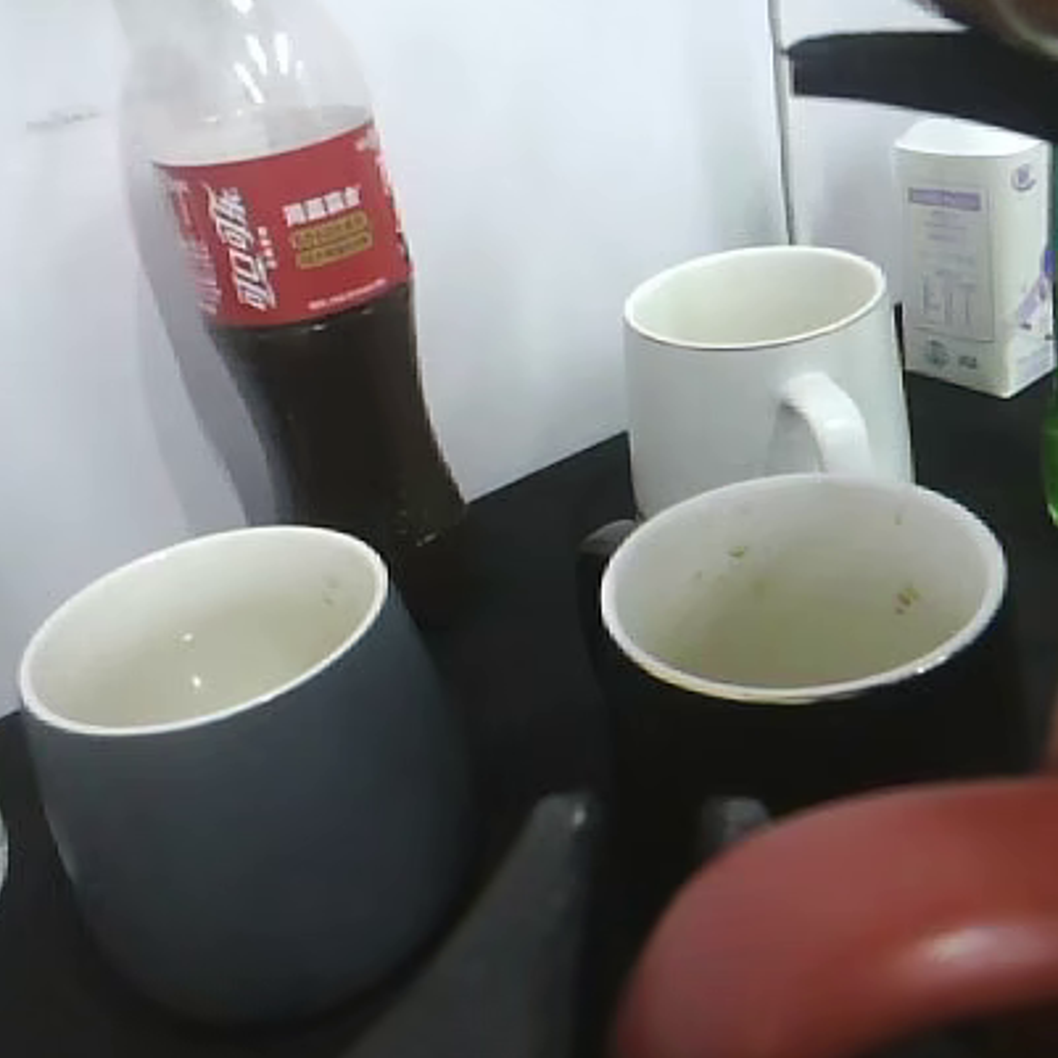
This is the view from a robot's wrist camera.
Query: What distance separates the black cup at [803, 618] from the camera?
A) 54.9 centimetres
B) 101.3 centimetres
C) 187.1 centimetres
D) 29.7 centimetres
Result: D)
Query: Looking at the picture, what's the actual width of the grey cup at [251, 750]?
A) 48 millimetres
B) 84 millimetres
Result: B)
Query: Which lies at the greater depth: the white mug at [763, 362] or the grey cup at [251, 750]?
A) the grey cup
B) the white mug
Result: B)
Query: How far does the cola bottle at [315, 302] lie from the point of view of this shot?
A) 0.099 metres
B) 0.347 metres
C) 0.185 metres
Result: B)
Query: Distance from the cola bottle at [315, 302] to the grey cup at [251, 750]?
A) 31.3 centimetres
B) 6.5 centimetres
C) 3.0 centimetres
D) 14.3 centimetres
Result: D)
